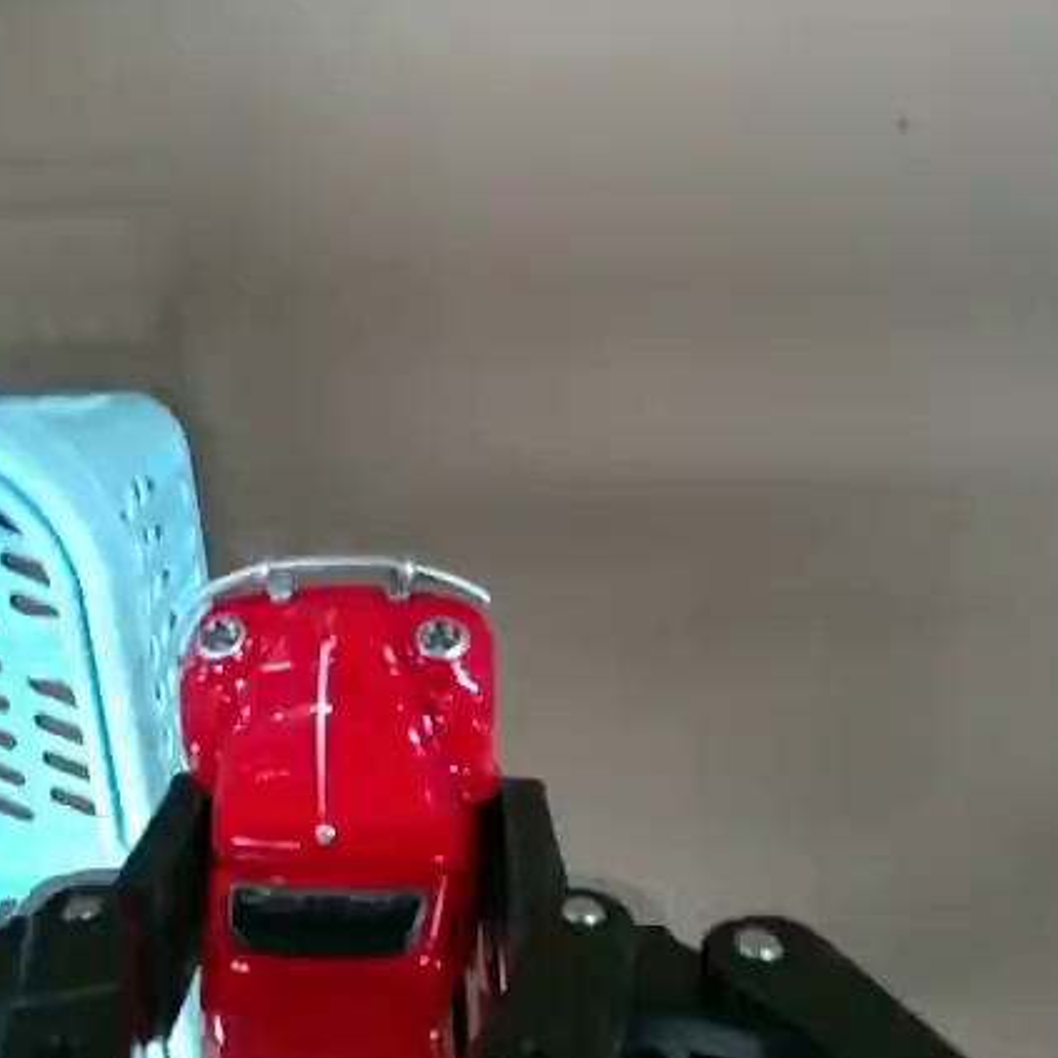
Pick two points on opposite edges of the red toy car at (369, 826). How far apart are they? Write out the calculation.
Physical size ≈ 3.4 cm
Edges: (213, 831), (475, 823)
Size in pixels = sqrt((475 - 213)^2 + (831 - 823)^2) = 262 px
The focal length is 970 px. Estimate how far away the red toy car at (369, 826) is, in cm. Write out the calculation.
Depth = focal length * physical size / size in pixels = 970 * 3.4 / 262 = 12.6 cm
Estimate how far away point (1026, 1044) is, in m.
0.504
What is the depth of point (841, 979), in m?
0.095
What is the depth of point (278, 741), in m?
0.128
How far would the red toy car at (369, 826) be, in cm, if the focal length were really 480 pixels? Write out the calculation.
Depth = focal length * physical size / size in pixels = 480 * 3.4 / 262 = 6.2 cm
